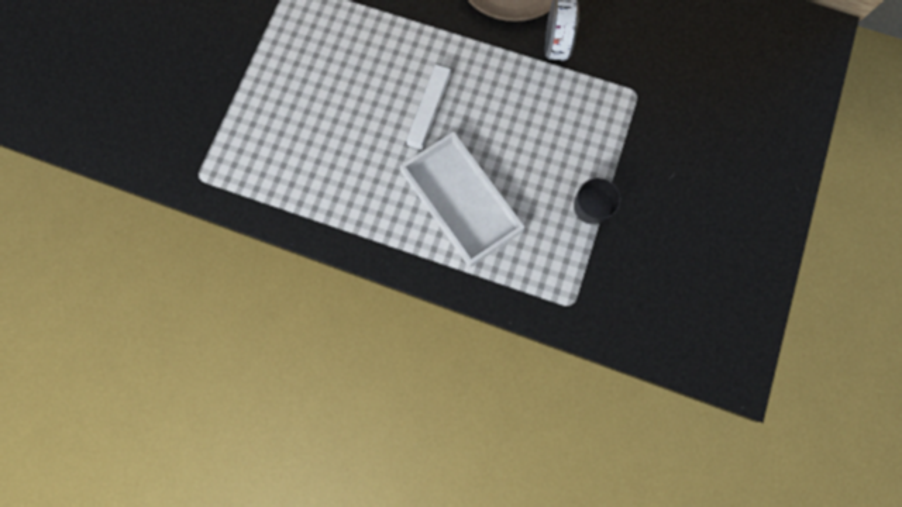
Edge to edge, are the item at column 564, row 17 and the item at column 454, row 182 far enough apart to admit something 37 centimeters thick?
no

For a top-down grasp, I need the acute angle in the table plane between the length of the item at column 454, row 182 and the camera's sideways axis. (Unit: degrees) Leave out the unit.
55

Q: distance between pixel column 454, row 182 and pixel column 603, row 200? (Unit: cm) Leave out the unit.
22

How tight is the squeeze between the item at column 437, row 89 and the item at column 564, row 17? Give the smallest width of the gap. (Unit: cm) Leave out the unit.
14

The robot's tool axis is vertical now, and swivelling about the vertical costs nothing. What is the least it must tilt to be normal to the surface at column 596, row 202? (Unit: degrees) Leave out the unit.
0

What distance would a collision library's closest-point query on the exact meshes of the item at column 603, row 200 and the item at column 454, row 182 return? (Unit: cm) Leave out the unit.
8

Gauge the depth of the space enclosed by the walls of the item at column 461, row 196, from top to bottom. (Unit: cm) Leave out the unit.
2

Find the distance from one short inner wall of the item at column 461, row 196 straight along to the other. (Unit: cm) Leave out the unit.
16

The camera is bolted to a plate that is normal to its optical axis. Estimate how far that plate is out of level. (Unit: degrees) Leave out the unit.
13

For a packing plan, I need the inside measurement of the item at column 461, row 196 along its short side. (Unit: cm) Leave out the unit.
8

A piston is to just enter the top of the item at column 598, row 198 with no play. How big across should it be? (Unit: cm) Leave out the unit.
6

